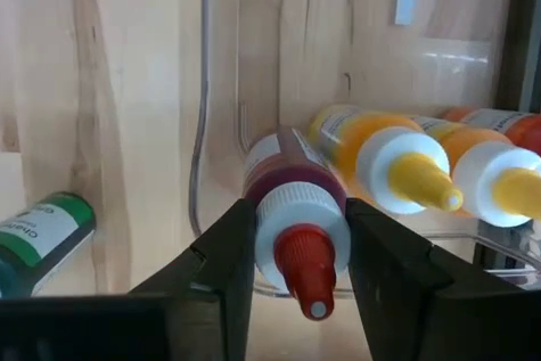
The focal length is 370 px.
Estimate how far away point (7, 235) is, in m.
0.154
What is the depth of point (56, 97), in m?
0.201
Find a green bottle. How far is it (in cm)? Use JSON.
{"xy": [3, 264], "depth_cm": 14.1}
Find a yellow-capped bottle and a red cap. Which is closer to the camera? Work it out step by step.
Yellow-capped bottle: at (388, 158), depth ≈ 11.6 cm
Red cap: at (302, 248), depth ≈ 8.8 cm
Compare the depths: 8.8 < 11.6
Answer: red cap
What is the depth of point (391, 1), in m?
0.204
